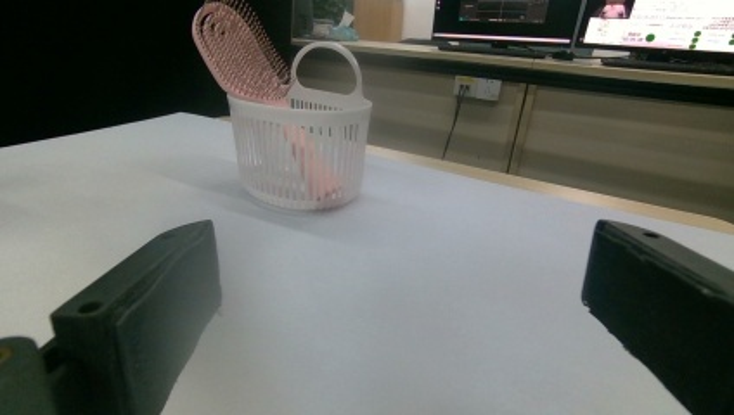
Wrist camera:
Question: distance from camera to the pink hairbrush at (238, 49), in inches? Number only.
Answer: 14.6

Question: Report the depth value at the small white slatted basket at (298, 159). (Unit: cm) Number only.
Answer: 31.9

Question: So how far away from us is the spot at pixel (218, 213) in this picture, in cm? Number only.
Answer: 33.6

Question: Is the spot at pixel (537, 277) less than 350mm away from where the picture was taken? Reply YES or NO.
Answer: YES

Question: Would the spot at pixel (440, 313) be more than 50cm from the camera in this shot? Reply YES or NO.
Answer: NO

